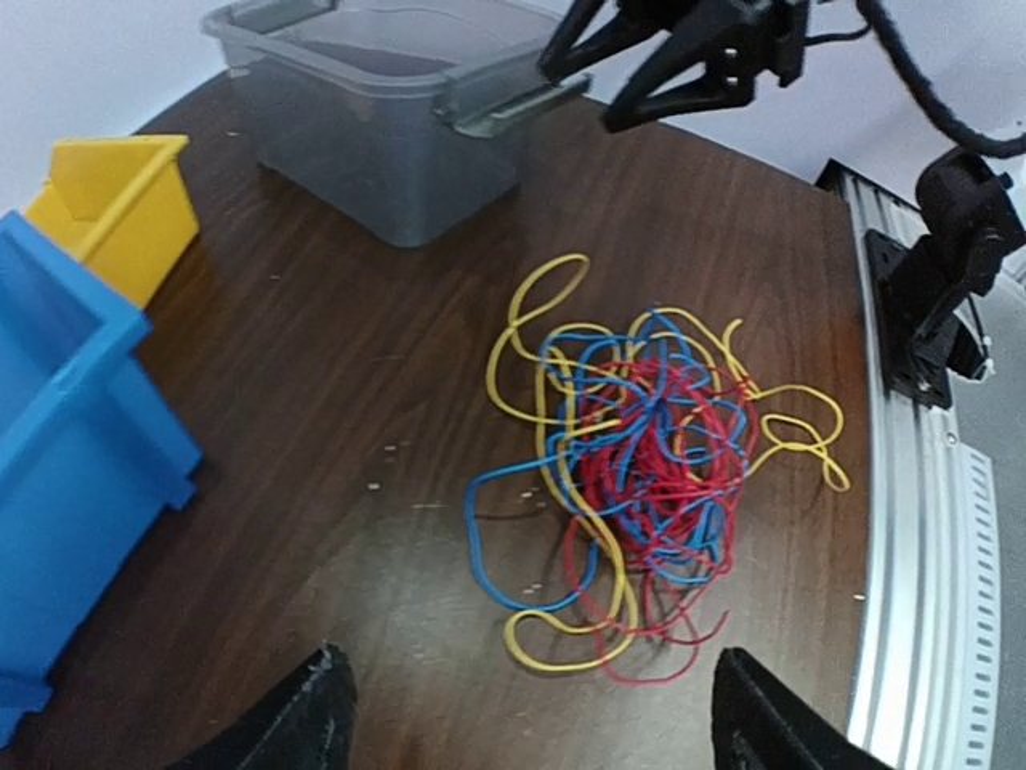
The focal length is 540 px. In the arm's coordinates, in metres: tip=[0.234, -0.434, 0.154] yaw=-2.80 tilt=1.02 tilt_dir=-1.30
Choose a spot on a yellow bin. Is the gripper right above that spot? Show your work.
Yellow bin: pixel (116, 207)
Where the gripper would land: (492, 704)
Gap right in the picture ≈ -0.233 m
Gap up in the picture ≈ 0.212 m
Picture right, in the arm's axes = (cos(yaw), sin(yaw)) = (cos(-2.80), sin(-2.80)) = (-0.942, -0.335)
Picture up, in the arm's axes = (-sin(yaw), cos(yaw)) = (0.335, -0.942)
Move = gap right * picture right + gap up * picture up = -0.233 * (-0.942, -0.335) + 0.212 * (0.335, -0.942) = (0.291, -0.122) m
Target = tip + move = (0.234, -0.434) + (0.291, -0.122) = (0.525, -0.556) m
Length of the move = sqrt(0.291^2 + (-0.122)^2) = 0.316 m
Lined up (within 0.02 m)? 0.316 >= 0.02, so no
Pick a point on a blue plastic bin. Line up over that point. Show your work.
Blue plastic bin: pixel (98, 453)
Where the gripper would land: (492, 704)
Gap right in the picture ≈ -0.169 m
Gap up in the picture ≈ 0.069 m
Picture right, in the arm's axes = (cos(yaw), sin(yaw)) = (cos(-2.80), sin(-2.80)) = (-0.942, -0.335)
Picture up, in the arm's axes = (-sin(yaw), cos(yaw)) = (0.335, -0.942)
Move = gap right * picture right + gap up * picture up = -0.169 * (-0.942, -0.335) + 0.069 * (0.335, -0.942) = (0.182, -0.008) m
Target = tip + move = (0.234, -0.434) + (0.182, -0.008) = (0.416, -0.442) m
Length of the move = sqrt(0.182^2 + (-0.008)^2) = 0.182 m
Already lined up (within 0.02 m)? 0.182 >= 0.02, so no
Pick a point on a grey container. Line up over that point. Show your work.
Grey container: pixel (372, 97)
Where the gripper would land: (492, 704)
Gap right in the picture ≈ -0.078 m
Gap up in the picture ≈ 0.241 m
Picture right, in the arm's axes = (cos(yaw), sin(yaw)) = (cos(-2.80), sin(-2.80)) = (-0.942, -0.335)
Picture up, in the arm's axes = (-sin(yaw), cos(yaw)) = (0.335, -0.942)
Move = gap right * picture right + gap up * picture up = -0.078 * (-0.942, -0.335) + 0.241 * (0.335, -0.942) = (0.154, -0.201) m
Target = tip + move = (0.234, -0.434) + (0.154, -0.201) = (0.388, -0.635) m
Length of the move = sqrt(0.154^2 + (-0.201)^2) = 0.253 m
Already lined up (within 0.02 m)? 0.253 >= 0.02, so no
